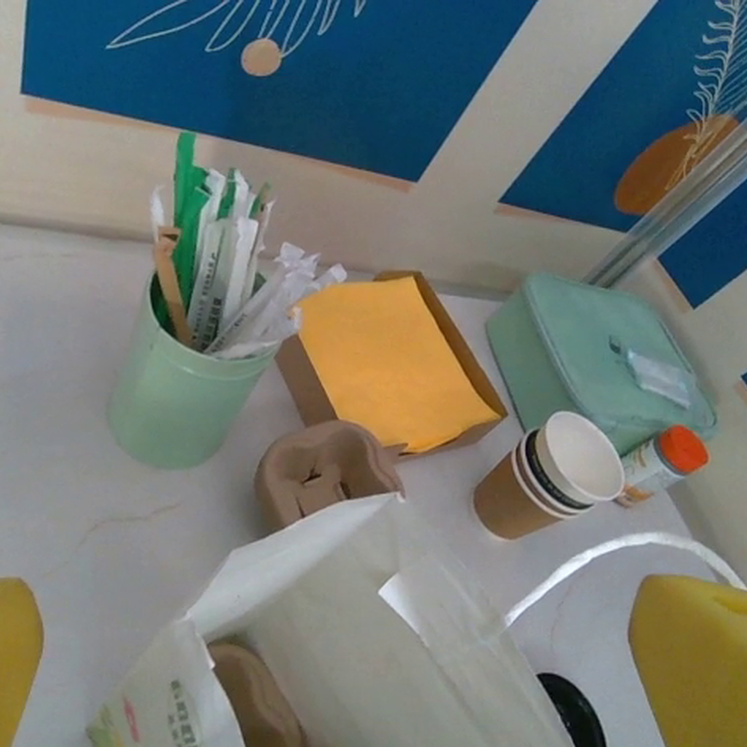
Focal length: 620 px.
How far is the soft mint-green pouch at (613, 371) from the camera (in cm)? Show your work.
True span ~ 29.4 cm
Opposite edges: (487, 338), (709, 396)
Apparent span = sqrt((709 - 487)**2 + (396 - 338)**2) = 229 px
Depth = focal length * true span / apparent span = 620 * 29.4 / 229 = 79.6 cm
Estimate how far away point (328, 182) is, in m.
0.688
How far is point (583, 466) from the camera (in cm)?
55.4
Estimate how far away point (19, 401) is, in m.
0.501
